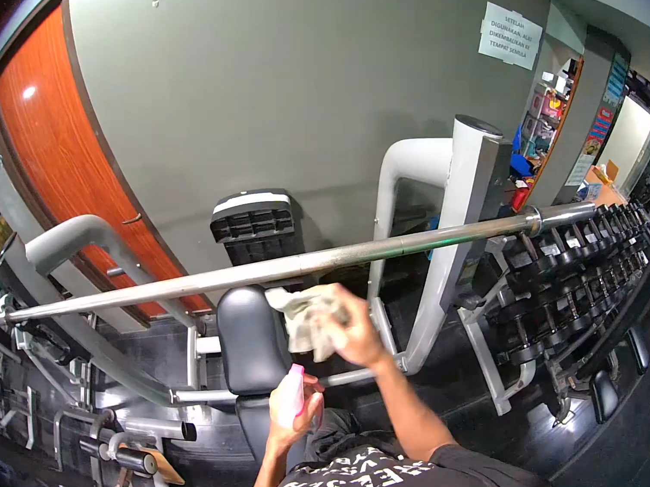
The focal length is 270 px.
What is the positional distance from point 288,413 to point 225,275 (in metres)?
0.214

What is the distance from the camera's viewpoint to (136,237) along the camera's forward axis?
0.943 metres

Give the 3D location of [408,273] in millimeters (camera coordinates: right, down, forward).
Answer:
(469, 170, 1435)

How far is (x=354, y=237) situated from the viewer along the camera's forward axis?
122.6 centimetres

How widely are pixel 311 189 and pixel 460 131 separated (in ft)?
2.078

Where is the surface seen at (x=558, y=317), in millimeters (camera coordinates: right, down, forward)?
(1123, 350, 870)

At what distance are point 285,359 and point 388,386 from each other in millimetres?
613

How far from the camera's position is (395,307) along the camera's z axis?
65.16 inches

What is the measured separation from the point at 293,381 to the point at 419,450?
246mm

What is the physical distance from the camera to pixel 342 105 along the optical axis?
0.808 meters

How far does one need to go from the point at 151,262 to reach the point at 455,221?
1.214 m

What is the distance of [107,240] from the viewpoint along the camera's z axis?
860 millimetres

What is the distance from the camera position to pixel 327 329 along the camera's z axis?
0.316 metres

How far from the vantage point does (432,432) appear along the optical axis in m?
0.306

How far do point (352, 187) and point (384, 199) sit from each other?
12.8 cm

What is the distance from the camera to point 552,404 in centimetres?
99.4

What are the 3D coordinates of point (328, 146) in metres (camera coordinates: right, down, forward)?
(0.008, -0.334, 0.867)

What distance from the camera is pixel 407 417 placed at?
1.040 ft
